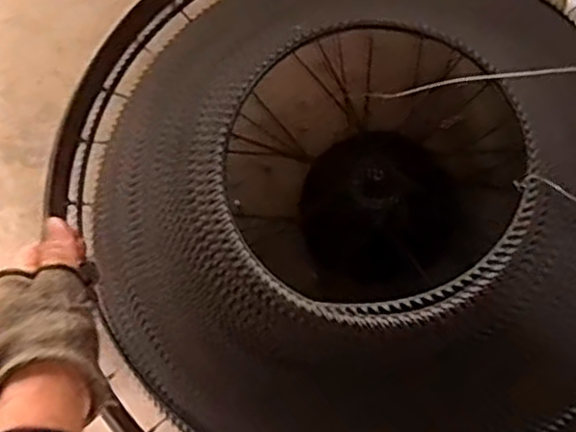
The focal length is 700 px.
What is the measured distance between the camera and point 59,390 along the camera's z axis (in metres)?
0.411

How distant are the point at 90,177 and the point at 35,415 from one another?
0.335 metres

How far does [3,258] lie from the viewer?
750mm

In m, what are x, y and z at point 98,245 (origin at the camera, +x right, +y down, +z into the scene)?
(-0.169, 0.028, 0.655)

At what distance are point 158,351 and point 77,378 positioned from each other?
18.8cm

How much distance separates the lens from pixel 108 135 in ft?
2.290

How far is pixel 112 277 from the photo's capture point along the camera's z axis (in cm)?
64.0

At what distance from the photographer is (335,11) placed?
0.701 m

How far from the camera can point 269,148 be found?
706mm

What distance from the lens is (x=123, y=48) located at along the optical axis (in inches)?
28.83

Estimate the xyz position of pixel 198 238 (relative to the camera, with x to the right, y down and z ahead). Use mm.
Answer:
(-68, 18, 557)

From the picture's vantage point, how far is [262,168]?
0.732m

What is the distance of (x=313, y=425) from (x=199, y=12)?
0.434m

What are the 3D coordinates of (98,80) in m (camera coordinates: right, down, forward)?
(-0.186, -0.135, 0.726)

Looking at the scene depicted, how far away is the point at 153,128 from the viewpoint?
63.2 cm
